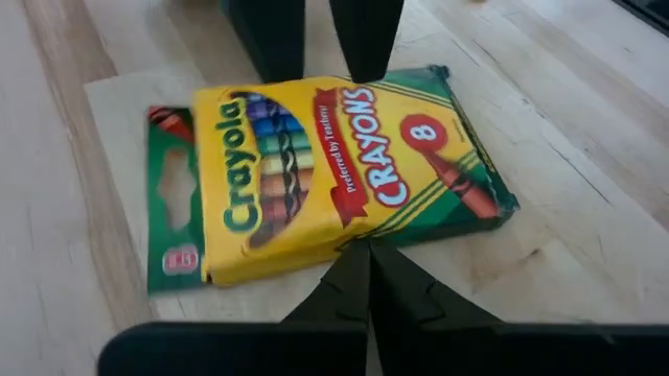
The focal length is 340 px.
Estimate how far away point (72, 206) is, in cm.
10.3
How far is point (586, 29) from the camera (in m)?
0.21
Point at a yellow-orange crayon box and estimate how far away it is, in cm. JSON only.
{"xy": [340, 161], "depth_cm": 10.7}
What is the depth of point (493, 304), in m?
0.10
